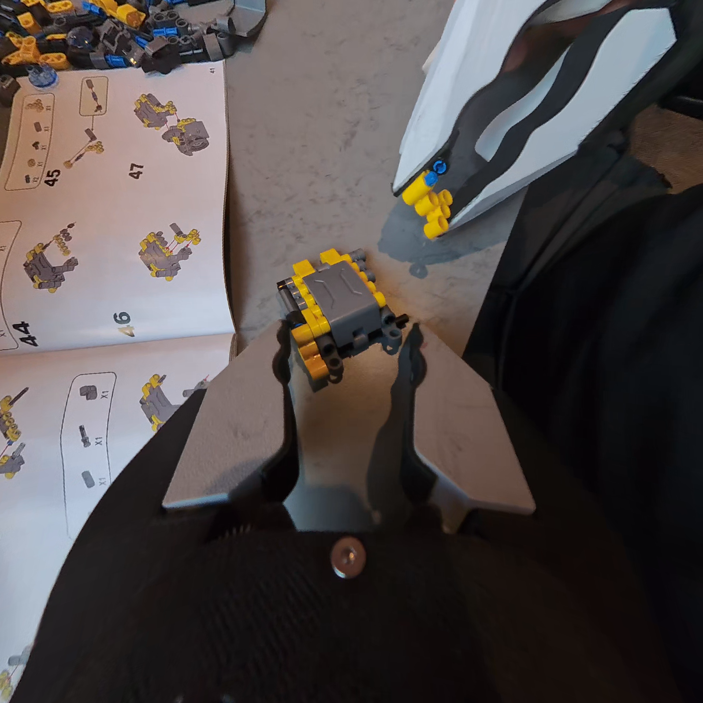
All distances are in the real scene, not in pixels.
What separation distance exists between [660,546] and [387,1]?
35.2 centimetres

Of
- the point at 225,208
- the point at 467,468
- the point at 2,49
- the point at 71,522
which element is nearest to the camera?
the point at 467,468

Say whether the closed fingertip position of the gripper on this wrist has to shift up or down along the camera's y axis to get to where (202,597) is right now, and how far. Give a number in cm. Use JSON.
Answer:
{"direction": "down", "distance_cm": 5.3}

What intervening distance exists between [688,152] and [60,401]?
1.636m

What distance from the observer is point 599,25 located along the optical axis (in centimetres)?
10.8

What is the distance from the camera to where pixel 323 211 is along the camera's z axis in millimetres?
169

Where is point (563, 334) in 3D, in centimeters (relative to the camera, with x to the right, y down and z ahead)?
(13.6, -1.1, 19.0)

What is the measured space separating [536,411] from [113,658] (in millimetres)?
215

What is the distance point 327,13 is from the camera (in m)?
0.198

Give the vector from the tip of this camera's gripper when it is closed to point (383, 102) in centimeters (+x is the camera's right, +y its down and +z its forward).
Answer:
(2.1, -14.1, 3.2)

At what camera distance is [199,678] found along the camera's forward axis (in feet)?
0.126

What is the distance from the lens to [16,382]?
131 millimetres

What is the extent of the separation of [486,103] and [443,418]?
21.2cm

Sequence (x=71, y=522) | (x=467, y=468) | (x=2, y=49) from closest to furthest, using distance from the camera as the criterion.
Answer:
(x=467, y=468)
(x=71, y=522)
(x=2, y=49)

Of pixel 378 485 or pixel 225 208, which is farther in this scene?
pixel 225 208

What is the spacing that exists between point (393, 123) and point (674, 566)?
265mm

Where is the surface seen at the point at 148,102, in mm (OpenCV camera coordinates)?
(-125, -153, 181)

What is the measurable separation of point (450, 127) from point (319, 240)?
3.14 inches

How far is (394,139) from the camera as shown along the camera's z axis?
0.179 m

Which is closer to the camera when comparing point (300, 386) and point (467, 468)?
point (467, 468)

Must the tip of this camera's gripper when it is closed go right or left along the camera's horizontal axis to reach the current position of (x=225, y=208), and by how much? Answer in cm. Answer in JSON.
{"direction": "left", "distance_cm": 6.8}

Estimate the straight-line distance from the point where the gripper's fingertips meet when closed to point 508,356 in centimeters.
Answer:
14.5

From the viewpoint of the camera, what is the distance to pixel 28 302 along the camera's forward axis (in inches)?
5.51

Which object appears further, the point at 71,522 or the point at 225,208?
the point at 225,208

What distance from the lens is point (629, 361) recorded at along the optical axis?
0.496 ft

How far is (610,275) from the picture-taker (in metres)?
0.178

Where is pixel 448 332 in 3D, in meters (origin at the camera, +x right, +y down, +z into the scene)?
(0.051, -0.010, 0.155)
